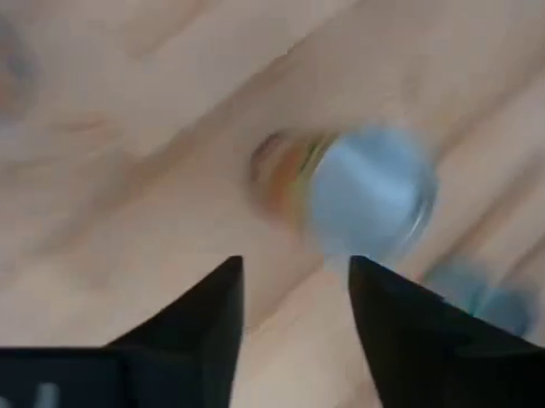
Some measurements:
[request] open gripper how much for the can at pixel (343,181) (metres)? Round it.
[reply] about 0.09 m
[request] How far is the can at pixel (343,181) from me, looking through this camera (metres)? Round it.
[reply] about 0.27 m
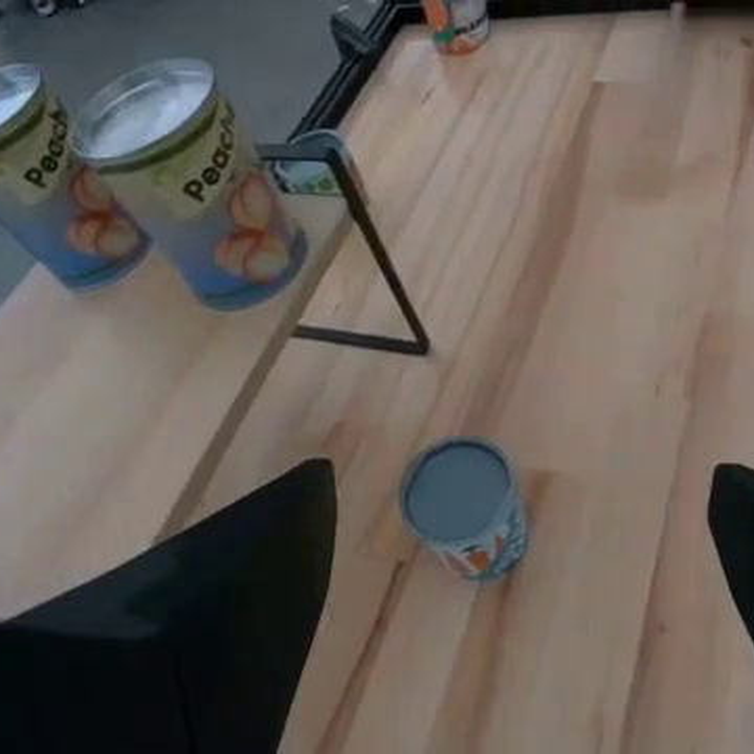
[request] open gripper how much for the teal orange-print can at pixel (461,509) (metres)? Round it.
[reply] about 0.08 m
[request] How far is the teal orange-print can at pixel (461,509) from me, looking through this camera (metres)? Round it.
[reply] about 0.36 m
